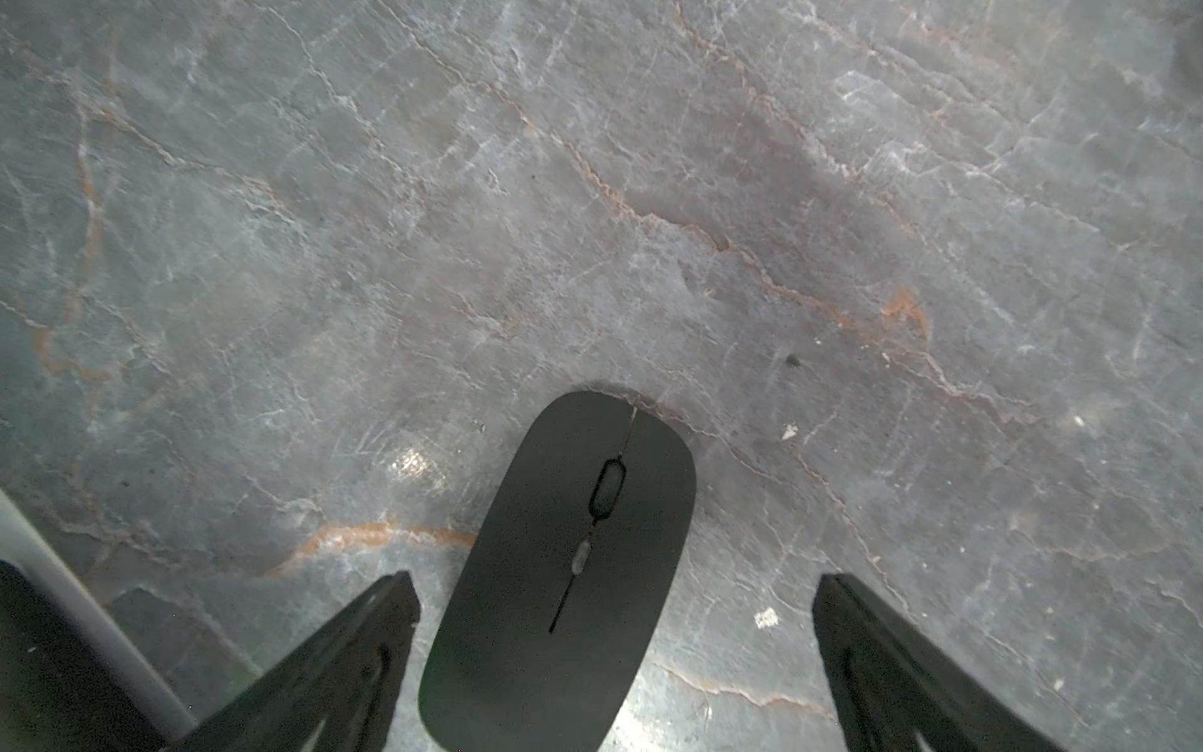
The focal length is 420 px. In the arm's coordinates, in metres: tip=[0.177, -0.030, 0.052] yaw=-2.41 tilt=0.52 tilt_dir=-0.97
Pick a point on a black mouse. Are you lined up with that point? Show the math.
Black mouse: pixel (566, 578)
Going straight down, the gripper lands at: (601, 561)
Offset right in the picture ≈ -0.010 m
Offset up in the picture ≈ -0.004 m
Picture right, in the arm's axes = (cos(yaw), sin(yaw)) = (cos(-2.41), sin(-2.41)) = (-0.744, -0.668)
Picture up, in the arm's axes = (-sin(yaw), cos(yaw)) = (0.668, -0.744)
Move = offset right × picture right + offset up × picture up = -0.010 × (-0.744, -0.668) + (-0.004) × (0.668, -0.744) = (0.005, 0.010) m
New position = tip + move = (0.177, -0.030) + (0.005, 0.010) = (0.182, -0.020) m
Length of the move = √(0.005² + 0.010²) = 0.011 m
Lined up (within 0.02 m)? 0.011 < 0.02, so yes
